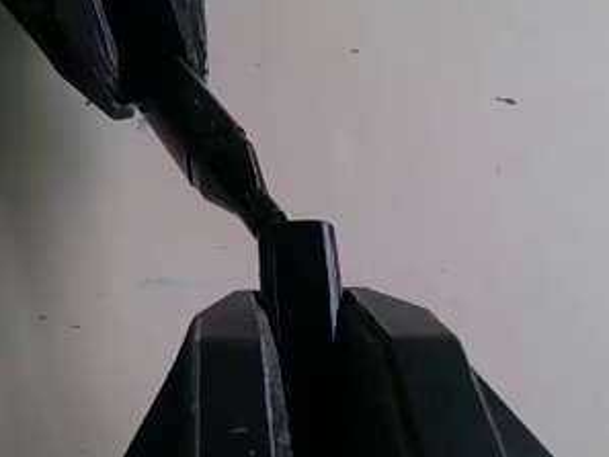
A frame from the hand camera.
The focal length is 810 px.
Find out if the point at (x=46, y=435) is farther than 20 cm from the camera
1) Yes
2) No
2
Find out if the point at (x=76, y=314) is farther than 6.8 cm from the camera
1) No
2) Yes
2
Find out if the cap at (x=302, y=296) is farther than 20 cm from the camera
1) Yes
2) No
2
